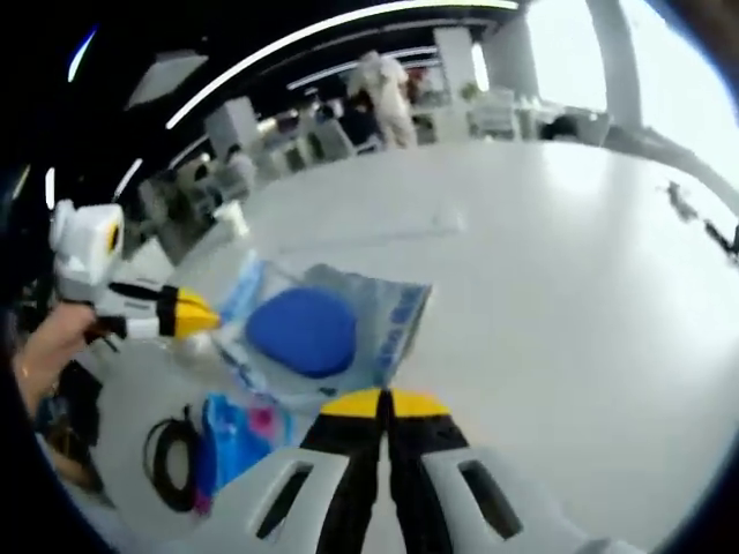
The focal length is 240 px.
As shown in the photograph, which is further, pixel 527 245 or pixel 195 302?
pixel 527 245

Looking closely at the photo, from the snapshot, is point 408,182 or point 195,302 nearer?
point 195,302

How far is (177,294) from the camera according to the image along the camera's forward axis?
0.572ft

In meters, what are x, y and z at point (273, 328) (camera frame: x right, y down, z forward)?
(-0.089, 0.039, 0.188)

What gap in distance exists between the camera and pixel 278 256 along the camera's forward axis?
0.390m

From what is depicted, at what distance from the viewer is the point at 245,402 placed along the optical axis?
7.48 inches

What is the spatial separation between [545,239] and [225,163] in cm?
317.2

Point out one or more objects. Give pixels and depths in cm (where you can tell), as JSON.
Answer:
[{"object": "packet", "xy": [237, 433], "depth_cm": 15.2}, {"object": "black cable coil", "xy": [173, 462]}]

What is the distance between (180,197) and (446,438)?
5.077 metres

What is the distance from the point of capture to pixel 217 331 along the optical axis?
19.4 centimetres

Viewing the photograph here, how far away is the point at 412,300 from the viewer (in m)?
0.159

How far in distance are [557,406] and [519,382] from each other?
0.040 m

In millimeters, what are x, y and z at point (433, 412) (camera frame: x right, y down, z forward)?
(21, 52, 86)

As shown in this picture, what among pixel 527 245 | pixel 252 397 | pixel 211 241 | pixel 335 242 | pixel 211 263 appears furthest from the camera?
pixel 211 241

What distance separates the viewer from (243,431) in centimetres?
15.8

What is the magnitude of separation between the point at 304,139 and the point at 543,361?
398.6 cm

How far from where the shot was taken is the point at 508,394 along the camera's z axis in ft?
0.508

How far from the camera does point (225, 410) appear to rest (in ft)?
0.512
